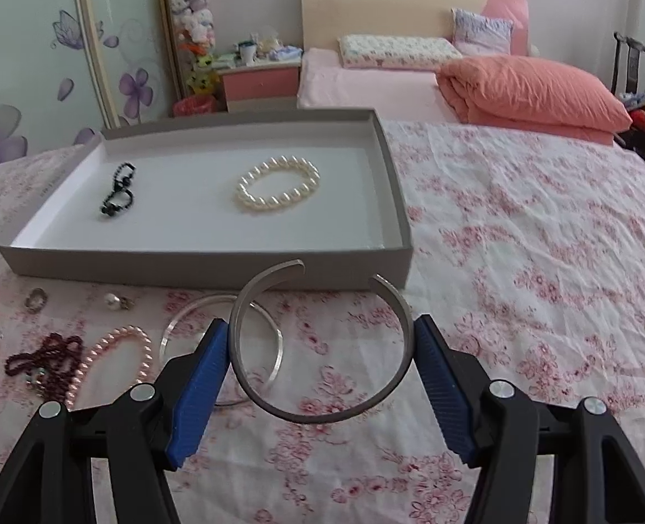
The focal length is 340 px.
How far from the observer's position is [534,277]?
8.03 inches

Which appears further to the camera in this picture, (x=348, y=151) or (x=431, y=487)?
(x=348, y=151)

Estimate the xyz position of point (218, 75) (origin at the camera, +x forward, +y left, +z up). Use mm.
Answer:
(1774, 633, 1107)

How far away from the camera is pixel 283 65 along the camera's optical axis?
1653mm

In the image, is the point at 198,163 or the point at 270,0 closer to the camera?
the point at 198,163

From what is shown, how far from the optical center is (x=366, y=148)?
323 millimetres

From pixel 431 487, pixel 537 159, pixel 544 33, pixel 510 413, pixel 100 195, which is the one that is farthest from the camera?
pixel 544 33

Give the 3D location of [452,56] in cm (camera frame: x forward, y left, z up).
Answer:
(145.4, -68.0, 104.9)

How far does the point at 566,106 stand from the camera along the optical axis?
2.813ft

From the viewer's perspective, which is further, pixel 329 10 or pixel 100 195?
pixel 329 10

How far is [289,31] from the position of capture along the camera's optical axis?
71.03 inches

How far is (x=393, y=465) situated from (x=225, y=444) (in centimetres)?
7.8

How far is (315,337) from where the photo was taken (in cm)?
18.4

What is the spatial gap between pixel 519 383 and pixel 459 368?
4.06 inches

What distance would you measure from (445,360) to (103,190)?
13.63 inches

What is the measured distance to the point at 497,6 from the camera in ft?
4.991

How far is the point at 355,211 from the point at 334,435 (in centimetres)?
16.4

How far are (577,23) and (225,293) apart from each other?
296.5 centimetres

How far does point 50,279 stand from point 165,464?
0.242 meters

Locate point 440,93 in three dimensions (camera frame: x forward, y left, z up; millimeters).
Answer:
(1293, -513, 722)

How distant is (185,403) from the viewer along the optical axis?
0.253ft

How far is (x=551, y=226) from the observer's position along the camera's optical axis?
0.238m

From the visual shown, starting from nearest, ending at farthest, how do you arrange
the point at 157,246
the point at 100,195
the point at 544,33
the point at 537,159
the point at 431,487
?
the point at 431,487 < the point at 157,246 < the point at 100,195 < the point at 537,159 < the point at 544,33
